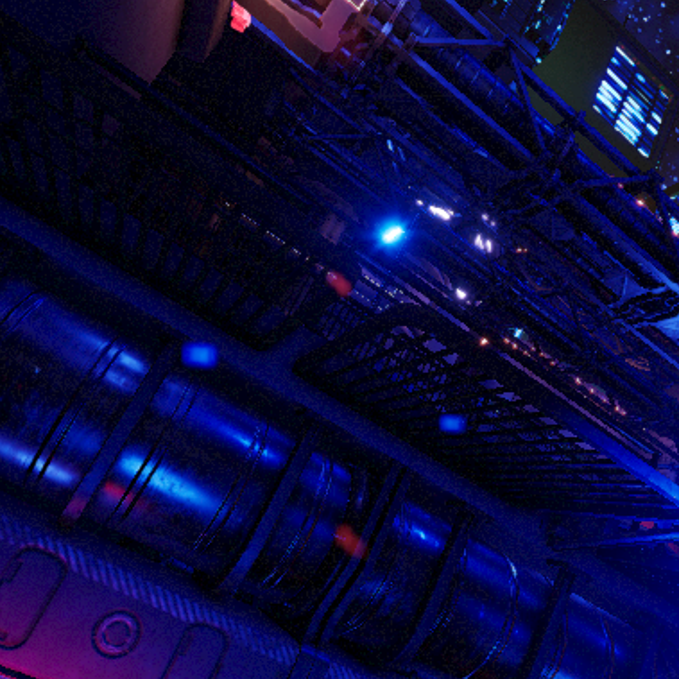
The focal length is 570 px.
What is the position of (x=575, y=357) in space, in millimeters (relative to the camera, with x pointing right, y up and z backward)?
(10165, -870, -24579)

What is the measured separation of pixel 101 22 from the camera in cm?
681

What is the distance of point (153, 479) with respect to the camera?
5026 millimetres

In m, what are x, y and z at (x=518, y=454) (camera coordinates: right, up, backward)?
(1.49, -0.97, -4.67)

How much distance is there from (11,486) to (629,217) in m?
14.8

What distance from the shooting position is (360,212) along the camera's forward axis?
73.8ft

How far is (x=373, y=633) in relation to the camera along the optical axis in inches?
226

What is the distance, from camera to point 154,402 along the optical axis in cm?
519

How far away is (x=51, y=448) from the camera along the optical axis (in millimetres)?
4825

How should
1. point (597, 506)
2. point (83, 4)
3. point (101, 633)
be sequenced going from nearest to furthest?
point (101, 633) < point (597, 506) < point (83, 4)

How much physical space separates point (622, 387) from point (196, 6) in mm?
23556

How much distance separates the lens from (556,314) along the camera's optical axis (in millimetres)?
23637

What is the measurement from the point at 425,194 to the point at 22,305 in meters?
32.7

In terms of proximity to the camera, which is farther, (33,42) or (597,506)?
(597,506)

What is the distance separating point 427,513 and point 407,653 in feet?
4.98

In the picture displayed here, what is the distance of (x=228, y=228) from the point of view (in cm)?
354

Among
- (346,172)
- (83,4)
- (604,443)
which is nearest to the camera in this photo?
(604,443)

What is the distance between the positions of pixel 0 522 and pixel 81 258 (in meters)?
2.19

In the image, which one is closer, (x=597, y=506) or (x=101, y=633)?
(x=101, y=633)

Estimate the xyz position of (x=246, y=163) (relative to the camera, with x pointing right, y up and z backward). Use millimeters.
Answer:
(-911, 1688, -5825)

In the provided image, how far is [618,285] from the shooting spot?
52.1 feet

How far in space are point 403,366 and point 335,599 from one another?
2802 mm

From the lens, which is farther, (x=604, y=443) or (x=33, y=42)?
(x=604, y=443)
